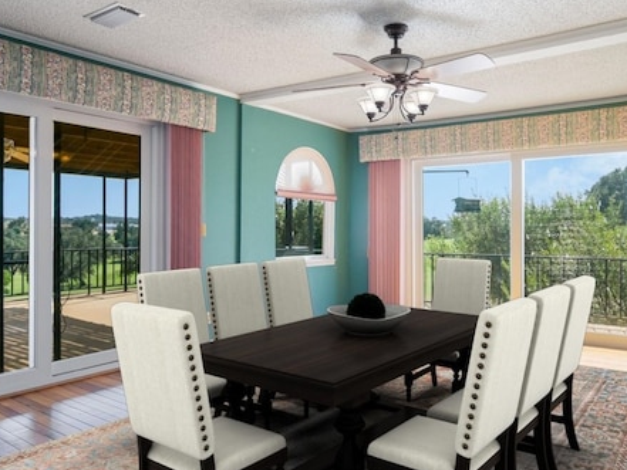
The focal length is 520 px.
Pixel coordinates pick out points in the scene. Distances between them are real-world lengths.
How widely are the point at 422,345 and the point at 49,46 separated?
3.37 m

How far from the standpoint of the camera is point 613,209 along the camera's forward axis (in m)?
5.12

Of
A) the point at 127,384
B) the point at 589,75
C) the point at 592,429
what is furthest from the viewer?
the point at 589,75

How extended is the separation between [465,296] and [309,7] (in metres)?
2.30

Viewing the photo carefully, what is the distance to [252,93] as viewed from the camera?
517 cm

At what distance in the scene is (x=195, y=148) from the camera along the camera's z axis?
191 inches

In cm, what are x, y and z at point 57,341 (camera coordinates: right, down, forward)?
(-201, 84, 425)

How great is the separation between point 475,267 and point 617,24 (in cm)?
186

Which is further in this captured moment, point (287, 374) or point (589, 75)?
point (589, 75)

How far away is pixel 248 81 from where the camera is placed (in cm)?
474

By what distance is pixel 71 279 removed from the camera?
14.3ft

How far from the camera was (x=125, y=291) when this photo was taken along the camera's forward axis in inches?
187

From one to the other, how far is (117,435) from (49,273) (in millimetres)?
1498

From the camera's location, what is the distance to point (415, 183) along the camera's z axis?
21.4ft

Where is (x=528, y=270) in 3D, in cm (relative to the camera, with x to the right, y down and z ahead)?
(239, 39, 565)

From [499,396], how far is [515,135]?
14.1ft

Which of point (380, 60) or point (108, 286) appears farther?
point (108, 286)

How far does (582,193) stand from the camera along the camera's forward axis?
5.30m

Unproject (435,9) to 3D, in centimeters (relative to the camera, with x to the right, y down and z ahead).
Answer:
(74, -136, 304)

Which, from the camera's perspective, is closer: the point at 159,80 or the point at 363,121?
the point at 159,80

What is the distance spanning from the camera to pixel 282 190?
19.7ft

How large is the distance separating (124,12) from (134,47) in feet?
2.37

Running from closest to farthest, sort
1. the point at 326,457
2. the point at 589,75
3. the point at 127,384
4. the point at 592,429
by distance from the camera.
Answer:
the point at 127,384
the point at 326,457
the point at 592,429
the point at 589,75
